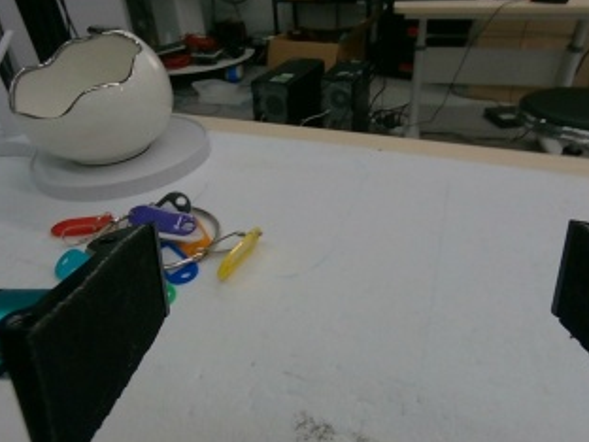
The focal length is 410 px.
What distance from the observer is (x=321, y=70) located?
1.822m

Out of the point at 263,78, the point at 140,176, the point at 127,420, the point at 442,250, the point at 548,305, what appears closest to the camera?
the point at 127,420

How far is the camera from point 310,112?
178.3 centimetres

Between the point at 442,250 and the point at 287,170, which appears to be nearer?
the point at 442,250

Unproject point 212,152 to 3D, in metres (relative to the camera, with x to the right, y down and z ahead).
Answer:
(-0.084, -0.071, 0.428)

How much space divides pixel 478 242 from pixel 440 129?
6.130ft

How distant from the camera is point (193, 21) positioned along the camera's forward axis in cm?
292.7

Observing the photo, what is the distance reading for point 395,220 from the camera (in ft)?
1.009

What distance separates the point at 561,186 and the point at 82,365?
37.4 centimetres

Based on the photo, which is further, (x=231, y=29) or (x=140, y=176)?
(x=231, y=29)

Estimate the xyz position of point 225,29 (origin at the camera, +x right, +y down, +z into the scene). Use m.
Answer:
(-0.507, -1.422, 3.062)

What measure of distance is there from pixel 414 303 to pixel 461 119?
207.9cm

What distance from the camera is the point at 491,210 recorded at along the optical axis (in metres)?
0.308

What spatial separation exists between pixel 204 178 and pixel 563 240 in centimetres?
29.4

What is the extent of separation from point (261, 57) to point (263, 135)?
110.98 inches

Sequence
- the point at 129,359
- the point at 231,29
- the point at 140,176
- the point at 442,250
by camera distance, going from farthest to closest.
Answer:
the point at 231,29, the point at 140,176, the point at 442,250, the point at 129,359

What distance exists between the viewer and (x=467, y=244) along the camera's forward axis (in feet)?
0.913

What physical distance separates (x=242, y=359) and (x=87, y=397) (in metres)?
0.158

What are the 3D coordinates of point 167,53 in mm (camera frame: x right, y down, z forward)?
(-834, -1100, 2733)

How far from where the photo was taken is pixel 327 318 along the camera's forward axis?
233mm

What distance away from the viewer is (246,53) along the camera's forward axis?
9.736 ft

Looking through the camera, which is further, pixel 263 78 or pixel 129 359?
pixel 263 78

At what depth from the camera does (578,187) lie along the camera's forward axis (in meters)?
0.328
